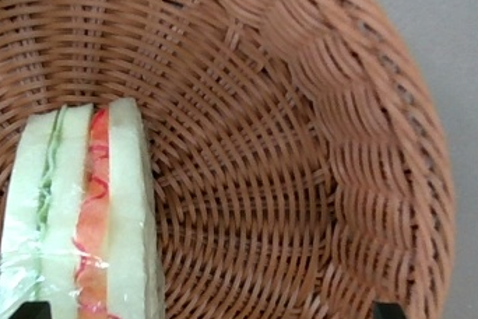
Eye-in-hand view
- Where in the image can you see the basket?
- 297,74
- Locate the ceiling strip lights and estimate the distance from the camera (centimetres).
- Can't see any ceiling strip lights
